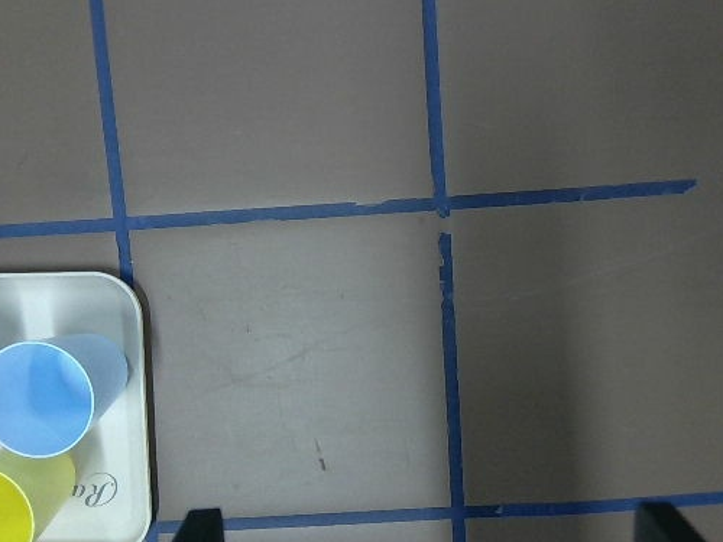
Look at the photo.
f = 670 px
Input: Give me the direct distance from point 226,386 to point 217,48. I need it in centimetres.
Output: 24.8 cm.
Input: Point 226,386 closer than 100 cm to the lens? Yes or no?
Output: Yes.
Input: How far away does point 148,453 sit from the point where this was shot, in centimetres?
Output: 51.5 cm.
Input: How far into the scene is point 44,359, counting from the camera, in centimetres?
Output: 48.0 cm.
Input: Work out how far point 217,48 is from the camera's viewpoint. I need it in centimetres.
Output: 48.1 cm.
